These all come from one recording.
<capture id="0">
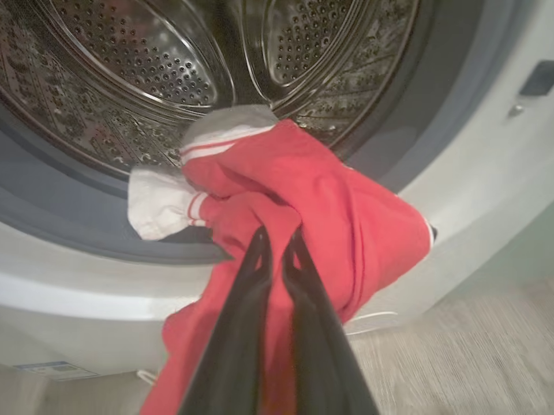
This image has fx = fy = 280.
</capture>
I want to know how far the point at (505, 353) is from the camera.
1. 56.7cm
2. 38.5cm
1
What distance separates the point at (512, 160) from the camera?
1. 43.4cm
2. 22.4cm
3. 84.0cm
2
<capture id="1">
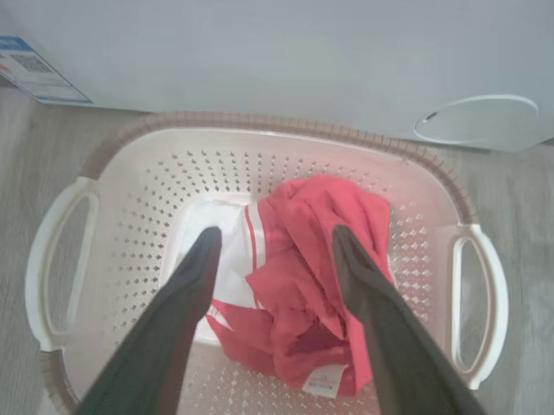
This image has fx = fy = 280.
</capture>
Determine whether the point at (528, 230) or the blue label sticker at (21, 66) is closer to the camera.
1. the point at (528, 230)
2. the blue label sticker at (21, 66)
2
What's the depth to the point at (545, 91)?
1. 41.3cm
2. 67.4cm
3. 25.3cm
3
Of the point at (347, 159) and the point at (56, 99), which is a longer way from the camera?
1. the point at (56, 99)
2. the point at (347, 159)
1
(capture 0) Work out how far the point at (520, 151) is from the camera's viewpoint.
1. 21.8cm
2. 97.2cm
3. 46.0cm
1
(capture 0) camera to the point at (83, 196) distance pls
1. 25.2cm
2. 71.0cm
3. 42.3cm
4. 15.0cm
1
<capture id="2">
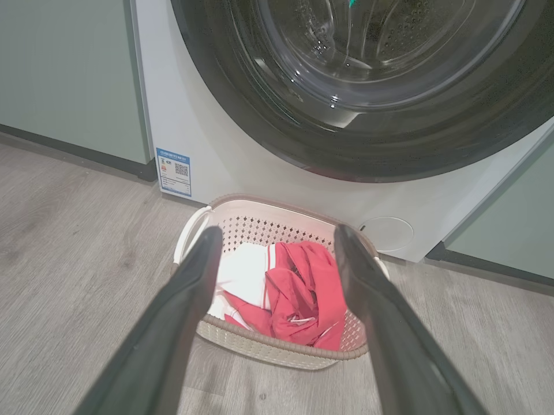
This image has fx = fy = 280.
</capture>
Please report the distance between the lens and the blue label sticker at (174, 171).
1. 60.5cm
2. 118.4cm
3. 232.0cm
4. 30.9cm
1
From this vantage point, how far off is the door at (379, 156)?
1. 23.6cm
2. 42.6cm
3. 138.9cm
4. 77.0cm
2
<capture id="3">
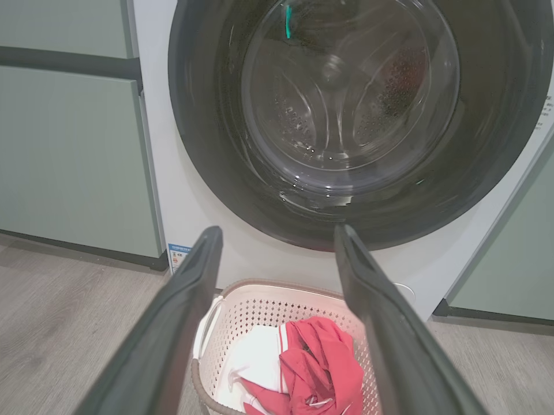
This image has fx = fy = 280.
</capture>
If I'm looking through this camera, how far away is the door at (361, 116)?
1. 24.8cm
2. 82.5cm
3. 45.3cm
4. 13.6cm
3
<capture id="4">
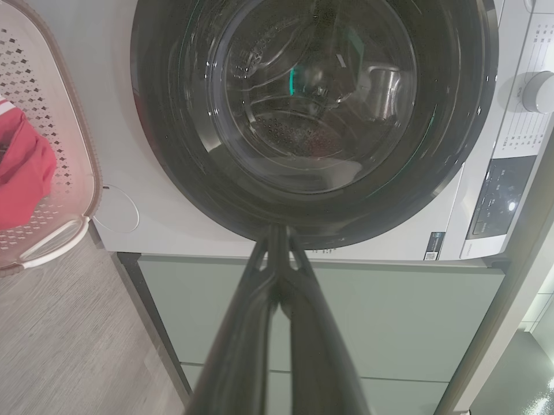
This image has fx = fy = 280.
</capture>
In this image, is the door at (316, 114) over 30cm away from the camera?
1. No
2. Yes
2
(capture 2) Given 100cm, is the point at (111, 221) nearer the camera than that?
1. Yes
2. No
1
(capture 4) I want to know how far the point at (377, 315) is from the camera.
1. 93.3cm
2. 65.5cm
2
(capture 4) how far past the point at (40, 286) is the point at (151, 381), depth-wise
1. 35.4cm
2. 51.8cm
1
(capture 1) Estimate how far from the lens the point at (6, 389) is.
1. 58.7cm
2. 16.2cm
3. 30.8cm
3
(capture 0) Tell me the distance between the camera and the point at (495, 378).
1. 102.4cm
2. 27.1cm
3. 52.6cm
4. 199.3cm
3
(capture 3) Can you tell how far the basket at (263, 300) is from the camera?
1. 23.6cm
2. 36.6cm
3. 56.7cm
3
